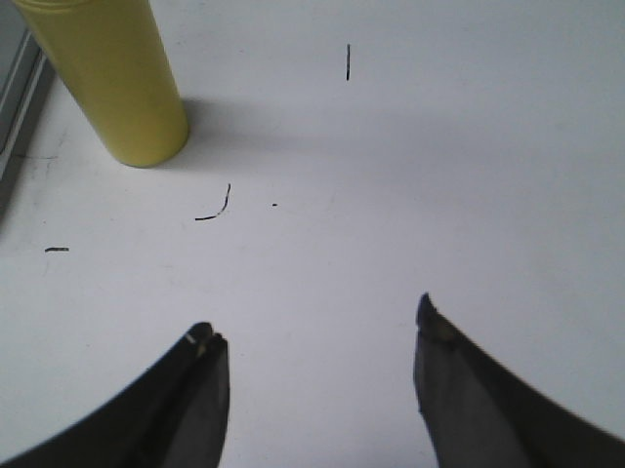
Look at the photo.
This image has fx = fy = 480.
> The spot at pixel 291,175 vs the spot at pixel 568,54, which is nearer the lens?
the spot at pixel 291,175
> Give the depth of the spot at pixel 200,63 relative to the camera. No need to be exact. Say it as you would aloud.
sixteen inches
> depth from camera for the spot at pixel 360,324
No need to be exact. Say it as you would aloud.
twelve inches
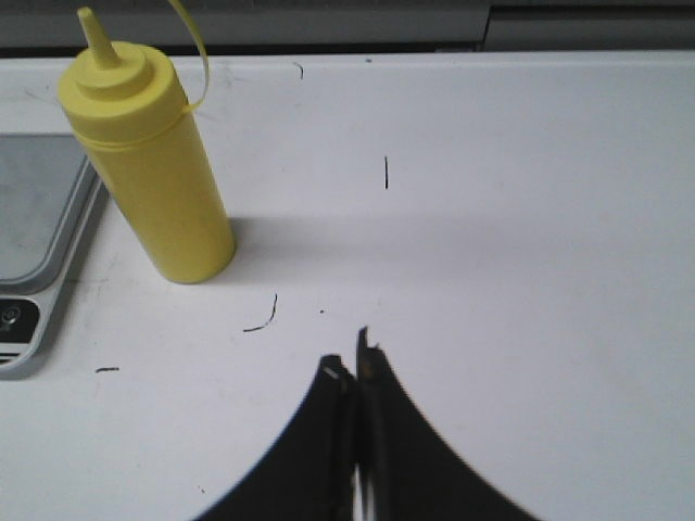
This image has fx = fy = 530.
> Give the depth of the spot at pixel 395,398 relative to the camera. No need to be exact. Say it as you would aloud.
four inches
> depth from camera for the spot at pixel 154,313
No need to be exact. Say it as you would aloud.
fifteen inches
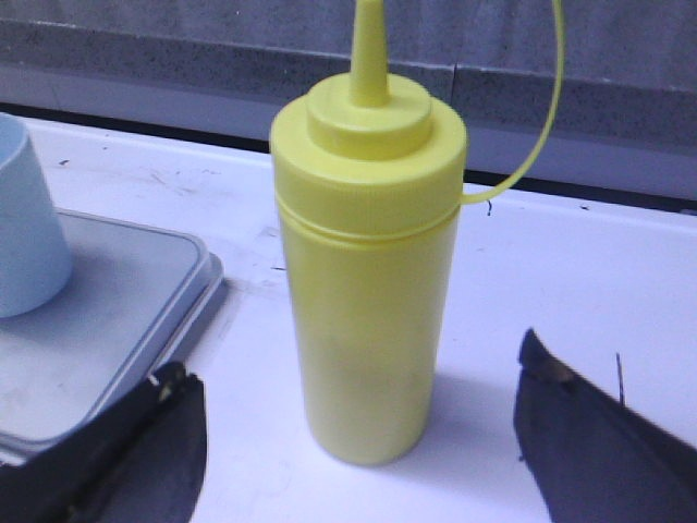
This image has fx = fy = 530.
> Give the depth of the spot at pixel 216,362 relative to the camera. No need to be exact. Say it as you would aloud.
twelve inches
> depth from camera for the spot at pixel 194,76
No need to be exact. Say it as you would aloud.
seventeen inches
